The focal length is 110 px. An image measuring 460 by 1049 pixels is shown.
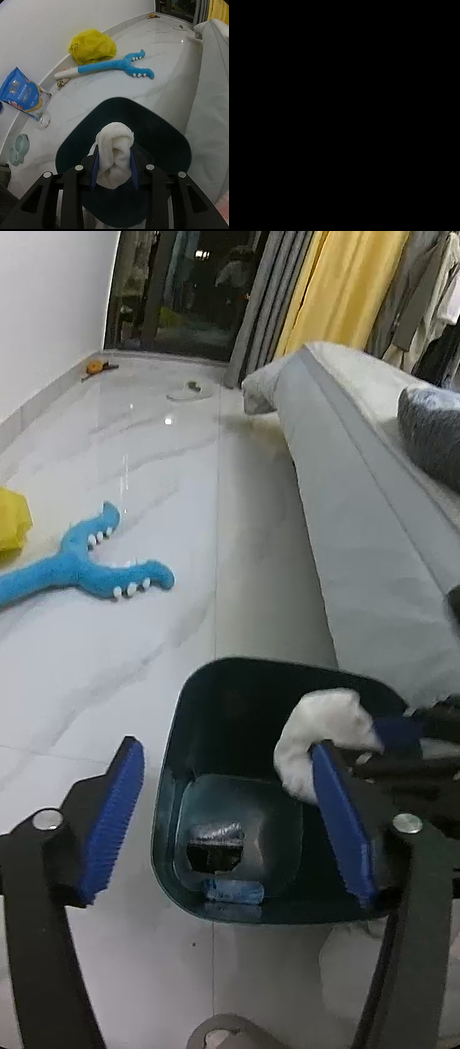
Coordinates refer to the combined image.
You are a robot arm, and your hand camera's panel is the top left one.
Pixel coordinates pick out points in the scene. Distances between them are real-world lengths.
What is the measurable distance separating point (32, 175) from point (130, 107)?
2.313 ft

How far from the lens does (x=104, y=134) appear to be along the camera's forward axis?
0.108 metres

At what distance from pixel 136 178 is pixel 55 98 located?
731 mm

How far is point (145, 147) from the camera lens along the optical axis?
398 mm

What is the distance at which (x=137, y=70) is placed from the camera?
582mm

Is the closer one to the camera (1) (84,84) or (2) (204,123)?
(2) (204,123)

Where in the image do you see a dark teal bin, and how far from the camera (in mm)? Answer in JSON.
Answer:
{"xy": [176, 140], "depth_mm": 182}

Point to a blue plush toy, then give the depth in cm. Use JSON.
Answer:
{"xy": [114, 67], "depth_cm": 63.8}

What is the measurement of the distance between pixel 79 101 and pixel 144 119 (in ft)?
1.517

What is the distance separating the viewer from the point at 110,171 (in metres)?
0.096

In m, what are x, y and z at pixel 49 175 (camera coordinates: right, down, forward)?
(-0.048, 0.044, 0.059)

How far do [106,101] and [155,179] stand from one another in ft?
0.620

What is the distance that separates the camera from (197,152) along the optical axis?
0.437ft

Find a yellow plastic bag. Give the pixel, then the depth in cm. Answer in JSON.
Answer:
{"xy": [92, 46], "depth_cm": 60.9}

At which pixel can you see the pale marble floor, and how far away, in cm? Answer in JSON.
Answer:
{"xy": [132, 87], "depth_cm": 57.8}

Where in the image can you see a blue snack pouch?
(21, 93)

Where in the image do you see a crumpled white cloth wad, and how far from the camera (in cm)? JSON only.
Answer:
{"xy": [115, 149], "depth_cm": 10.0}

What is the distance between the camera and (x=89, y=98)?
59.4 centimetres

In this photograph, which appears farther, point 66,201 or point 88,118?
point 88,118

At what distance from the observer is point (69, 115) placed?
572mm

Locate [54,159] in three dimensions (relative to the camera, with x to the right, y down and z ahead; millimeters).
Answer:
(-319, 235, 476)

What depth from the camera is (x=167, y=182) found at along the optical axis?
0.059m
